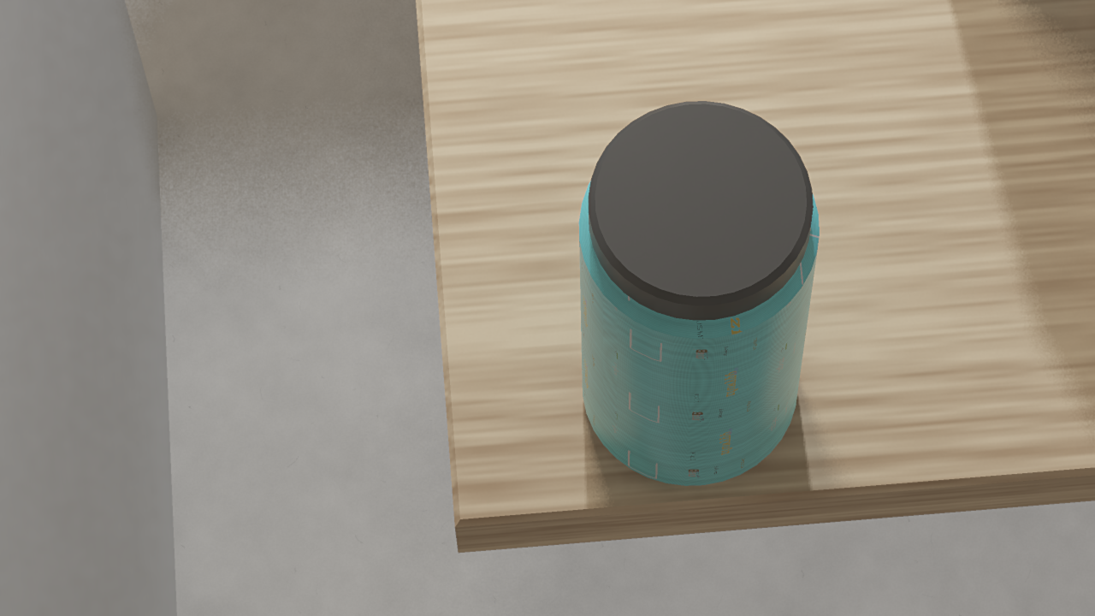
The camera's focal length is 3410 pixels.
Operator: From the camera, how far is point (703,334)? I need it in cm. Round it.
Robot: Close to 99 cm.
Operator: What is the depth value of point (793,316)? I need it in cm. Round it.
Robot: Roughly 101 cm.
Operator: Say the depth of the jar seen at (695,291). I need it in cm. Round it.
Robot: Maybe 98 cm.
Operator: Give me the depth of point (182,302). I need it in cm. Round it.
Robot: Maybe 198 cm.
Operator: What depth does the camera see point (947,376) at? I need it in cm. Round it.
Robot: The depth is 113 cm.
